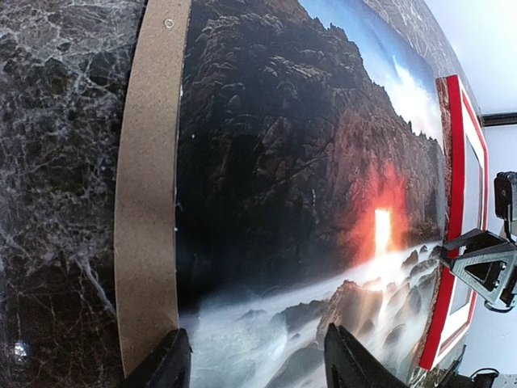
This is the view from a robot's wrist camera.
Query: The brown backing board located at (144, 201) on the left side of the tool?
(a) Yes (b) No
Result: (a) Yes
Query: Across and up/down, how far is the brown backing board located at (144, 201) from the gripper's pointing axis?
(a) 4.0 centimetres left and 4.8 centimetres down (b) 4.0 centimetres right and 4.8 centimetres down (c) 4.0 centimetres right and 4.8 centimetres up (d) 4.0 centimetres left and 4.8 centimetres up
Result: (d) 4.0 centimetres left and 4.8 centimetres up
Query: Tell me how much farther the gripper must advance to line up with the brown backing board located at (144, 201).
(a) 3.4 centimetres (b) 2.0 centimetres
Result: (b) 2.0 centimetres
